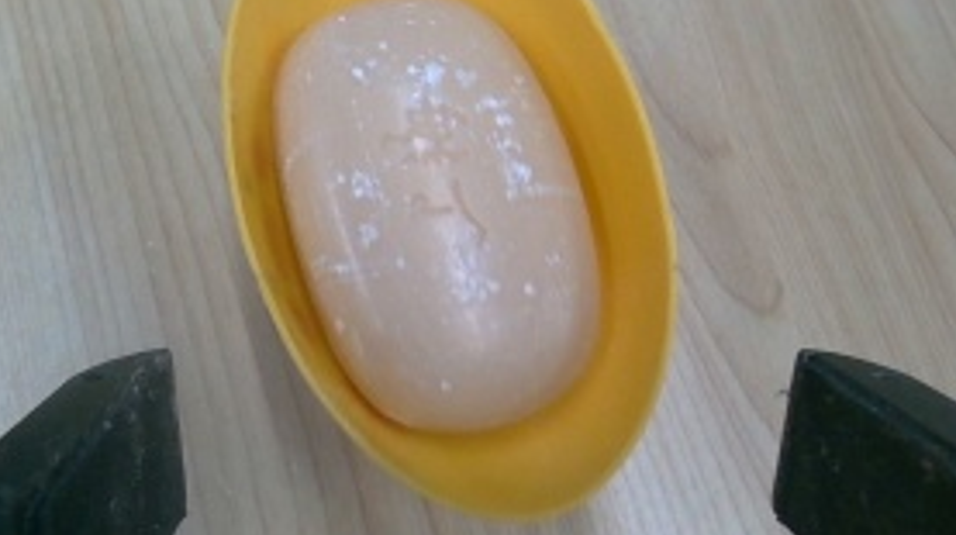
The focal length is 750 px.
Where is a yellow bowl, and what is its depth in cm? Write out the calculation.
Pixel: (519, 471)
Edges: (243, 227), (671, 227)
Apparent span = 671 - 243 = 428 px
Real span ≈ 7.5 cm
Depth = focal length * real span / apparent span = 750 * 7.5 / 428 = 13.1 cm
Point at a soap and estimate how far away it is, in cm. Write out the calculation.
Pixel: (433, 195)
Edges: (373, 2), (499, 422)
Apparent span = sqrt((499 - 373)^2 + (422 - 2)^2) = 438 px
Real span ≈ 8.6 cm
Depth = focal length * real span / apparent span = 750 * 8.6 / 438 = 14.7 cm
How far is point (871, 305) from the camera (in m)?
0.185
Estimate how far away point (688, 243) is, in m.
0.189
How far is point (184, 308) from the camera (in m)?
0.191
